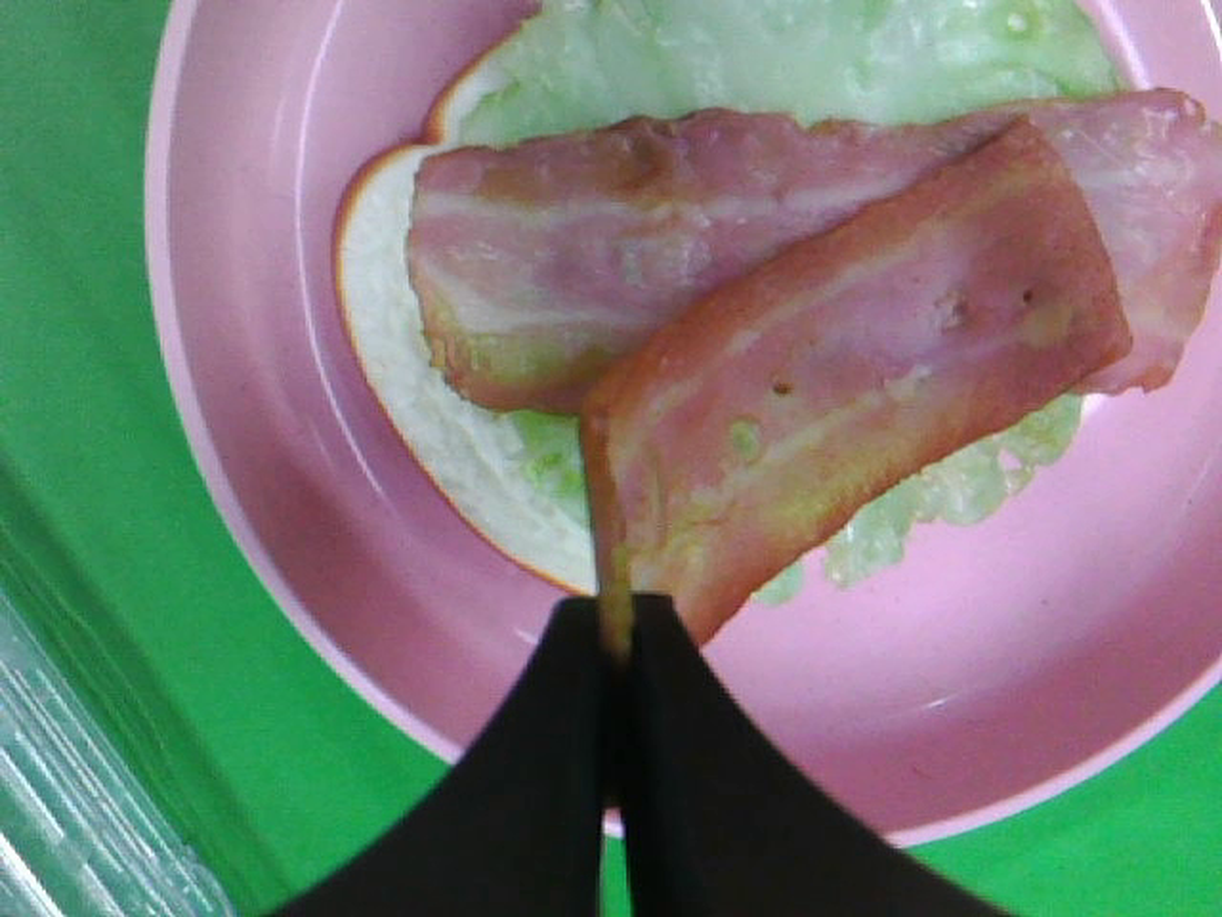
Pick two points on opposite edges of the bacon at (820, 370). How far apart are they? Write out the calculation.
Actual size ≈ 3.9 cm
Endpoints: (752, 271), (896, 482)
Size in pixels = sqrt((896 - 752)^2 + (482 - 271)^2) = 255 px
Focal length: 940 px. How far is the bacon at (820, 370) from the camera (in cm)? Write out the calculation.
Distance from the camera = focal length * actual size / size in pixels = 940 * 3.9 / 255 = 14.4 cm
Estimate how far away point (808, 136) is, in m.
0.154
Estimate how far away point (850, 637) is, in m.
0.188
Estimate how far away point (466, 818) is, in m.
0.072
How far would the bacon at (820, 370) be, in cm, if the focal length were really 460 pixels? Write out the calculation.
Distance from the camera = focal length * actual size / size in pixels = 460 * 3.9 / 255 = 7.0 cm
